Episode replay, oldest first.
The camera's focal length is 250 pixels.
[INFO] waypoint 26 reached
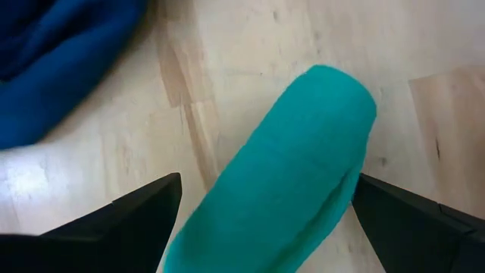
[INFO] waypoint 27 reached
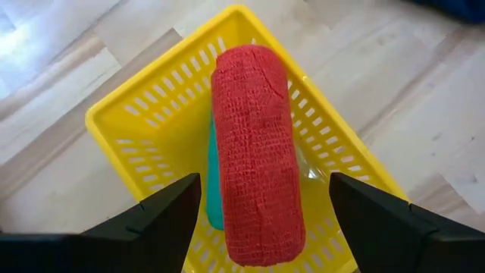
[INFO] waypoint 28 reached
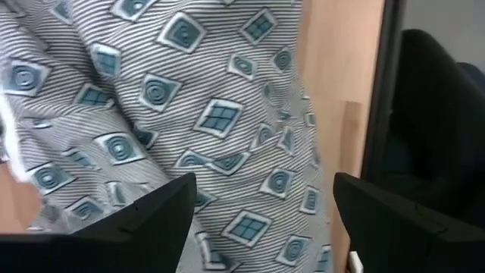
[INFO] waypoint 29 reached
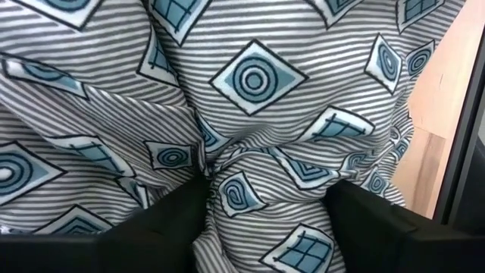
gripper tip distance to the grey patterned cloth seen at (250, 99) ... 2 inches
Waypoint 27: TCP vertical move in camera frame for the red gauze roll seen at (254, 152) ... up
